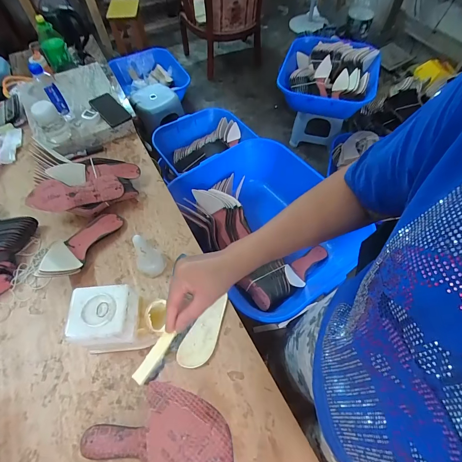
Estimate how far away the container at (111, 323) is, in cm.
59.8
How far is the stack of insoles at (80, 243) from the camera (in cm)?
71.7
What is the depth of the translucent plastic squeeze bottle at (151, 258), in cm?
67.6
